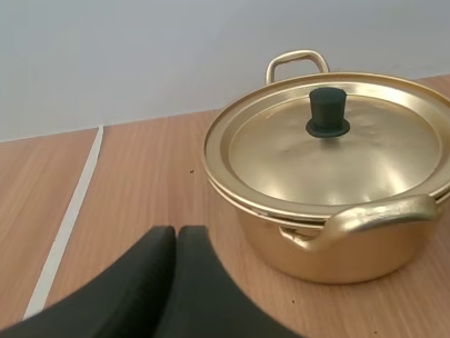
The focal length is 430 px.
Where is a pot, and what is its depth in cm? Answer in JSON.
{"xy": [340, 168], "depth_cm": 24.9}
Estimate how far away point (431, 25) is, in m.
0.457
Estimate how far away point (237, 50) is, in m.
0.463
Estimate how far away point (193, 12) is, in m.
0.438
